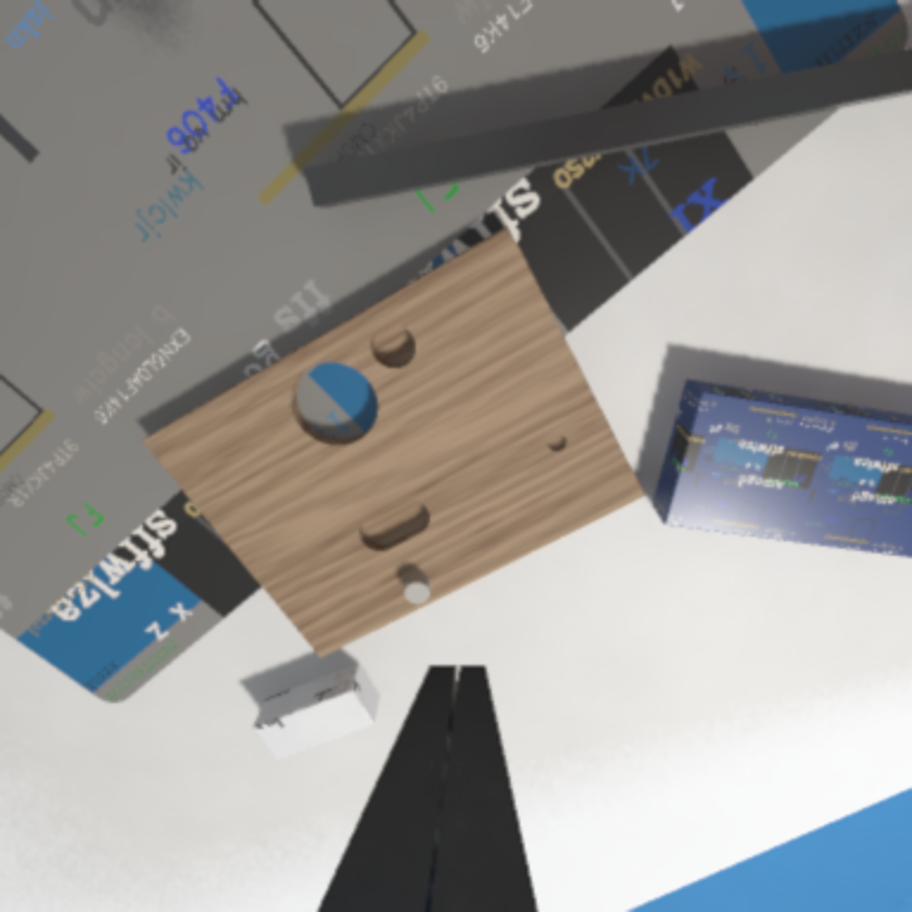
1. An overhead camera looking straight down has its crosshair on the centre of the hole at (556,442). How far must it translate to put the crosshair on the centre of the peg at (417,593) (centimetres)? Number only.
10.4
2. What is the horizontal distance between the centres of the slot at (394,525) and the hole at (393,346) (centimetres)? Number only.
9.0
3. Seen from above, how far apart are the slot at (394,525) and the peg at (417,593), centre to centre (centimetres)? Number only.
3.5
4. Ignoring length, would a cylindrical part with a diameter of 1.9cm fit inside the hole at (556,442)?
no
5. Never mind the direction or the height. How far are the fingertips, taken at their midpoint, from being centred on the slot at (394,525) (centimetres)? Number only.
7.1
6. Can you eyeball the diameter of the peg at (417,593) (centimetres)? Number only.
1.3
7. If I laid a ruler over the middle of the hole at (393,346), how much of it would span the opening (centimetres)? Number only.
2.0
